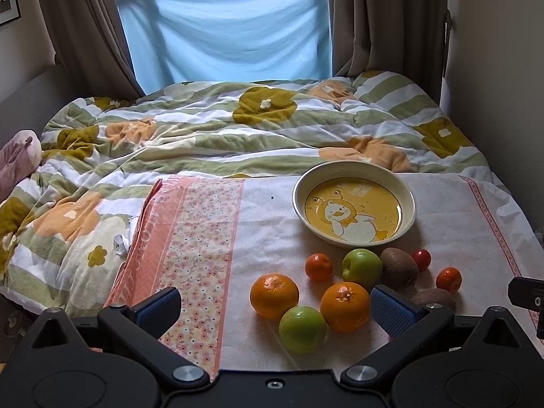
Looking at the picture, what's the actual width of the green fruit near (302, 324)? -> approximately 5.2 cm
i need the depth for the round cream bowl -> approximately 51.9 cm
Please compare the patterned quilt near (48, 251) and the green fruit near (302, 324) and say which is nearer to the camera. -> the green fruit
